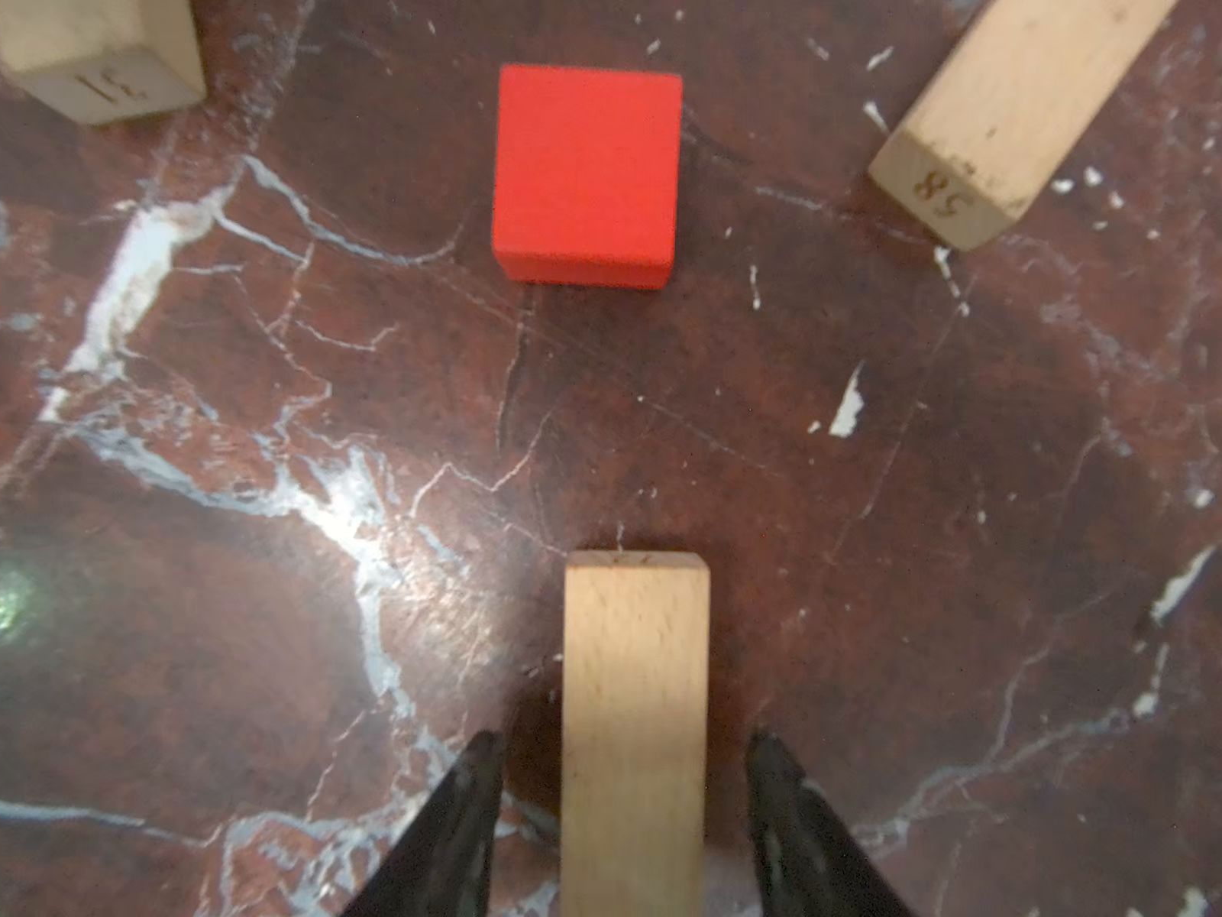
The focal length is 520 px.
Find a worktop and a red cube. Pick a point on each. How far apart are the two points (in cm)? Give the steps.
Worktop: pixel (221, 396), depth: about 10.2 cm
Red cube: pixel (586, 166), depth: about 8.6 cm
Difference in the image plane: about 8.0 cm
Depth difference = 10.2 - 8.6 = 1.6 cm
Total distance = sqrt(difference in the image plane^2 + depth difference^2) = sqrt(8.0^2 + 1.6^2) = 8.2 cm
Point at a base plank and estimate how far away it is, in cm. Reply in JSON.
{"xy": [635, 674], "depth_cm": 8.9}
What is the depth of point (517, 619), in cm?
10.3
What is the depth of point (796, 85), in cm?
10.1
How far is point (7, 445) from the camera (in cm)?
10.2
